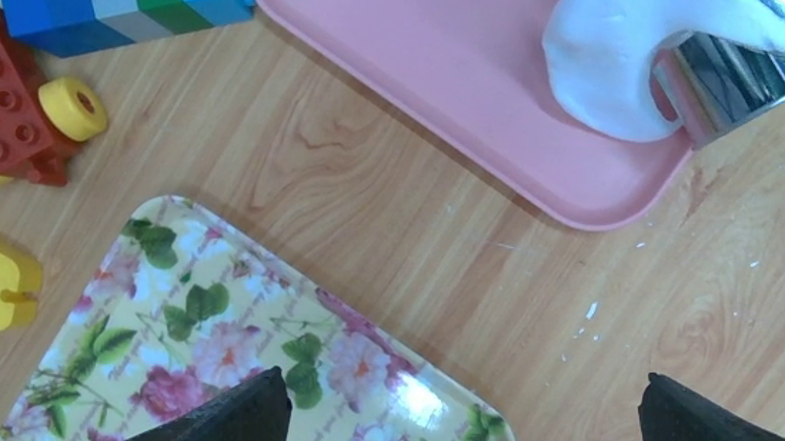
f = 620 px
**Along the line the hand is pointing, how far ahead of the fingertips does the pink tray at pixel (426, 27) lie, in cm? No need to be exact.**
20 centimetres

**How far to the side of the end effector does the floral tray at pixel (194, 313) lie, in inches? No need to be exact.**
5 inches to the left

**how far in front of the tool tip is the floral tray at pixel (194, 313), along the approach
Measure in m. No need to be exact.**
0.11 metres

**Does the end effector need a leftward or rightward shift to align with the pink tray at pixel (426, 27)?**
left

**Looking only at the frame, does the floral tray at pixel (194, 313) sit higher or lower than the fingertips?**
higher

